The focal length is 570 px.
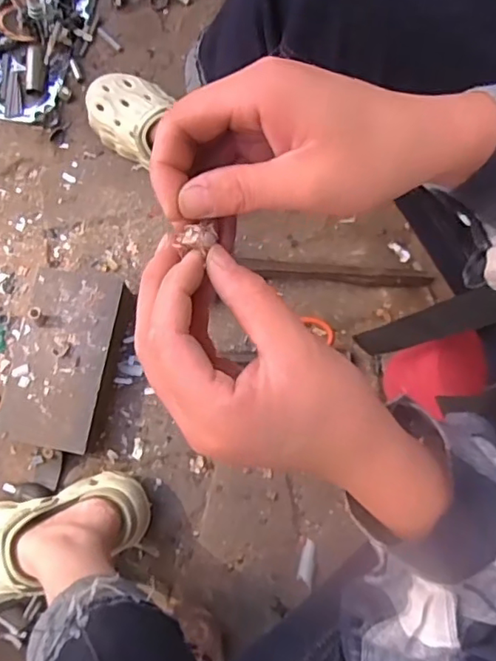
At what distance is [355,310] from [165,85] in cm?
43.7

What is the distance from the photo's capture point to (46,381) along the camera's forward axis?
703 millimetres

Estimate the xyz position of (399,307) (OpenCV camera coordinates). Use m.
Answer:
(0.208, -0.034, 0.806)

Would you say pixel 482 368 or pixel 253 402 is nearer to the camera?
pixel 253 402

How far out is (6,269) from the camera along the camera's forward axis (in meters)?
0.777

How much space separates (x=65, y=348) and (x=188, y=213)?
0.509m

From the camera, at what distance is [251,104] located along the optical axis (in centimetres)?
22.8

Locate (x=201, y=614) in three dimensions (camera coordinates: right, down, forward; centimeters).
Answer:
(-5.4, 31.8, 68.0)

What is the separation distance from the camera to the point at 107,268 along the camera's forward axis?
787 millimetres

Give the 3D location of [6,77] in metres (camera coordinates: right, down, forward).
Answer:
(-0.363, -0.380, 0.805)

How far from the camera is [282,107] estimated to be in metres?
0.227

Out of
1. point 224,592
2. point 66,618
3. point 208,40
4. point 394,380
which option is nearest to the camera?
point 66,618

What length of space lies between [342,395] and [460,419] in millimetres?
136

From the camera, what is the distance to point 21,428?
2.274 feet

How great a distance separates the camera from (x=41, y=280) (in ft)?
2.364

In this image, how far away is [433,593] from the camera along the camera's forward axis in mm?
305

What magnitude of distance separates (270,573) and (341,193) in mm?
616

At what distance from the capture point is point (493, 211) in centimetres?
29.2

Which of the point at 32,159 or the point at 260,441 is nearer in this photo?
the point at 260,441

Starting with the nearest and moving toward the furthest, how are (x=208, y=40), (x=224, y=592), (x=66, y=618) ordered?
(x=66, y=618) < (x=208, y=40) < (x=224, y=592)

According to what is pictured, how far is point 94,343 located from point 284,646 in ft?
1.439

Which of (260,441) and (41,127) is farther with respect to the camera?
(41,127)

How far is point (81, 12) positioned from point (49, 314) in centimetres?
47.8
